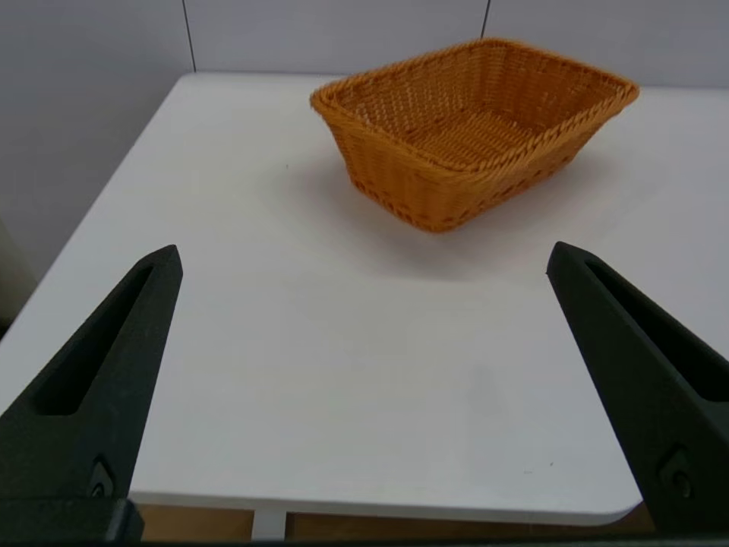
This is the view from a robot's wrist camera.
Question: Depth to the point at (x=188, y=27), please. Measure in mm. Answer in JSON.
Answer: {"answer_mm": 651}

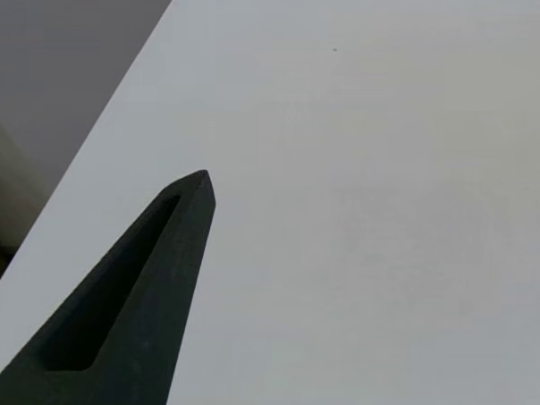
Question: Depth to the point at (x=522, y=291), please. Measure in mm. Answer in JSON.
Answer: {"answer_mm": 305}

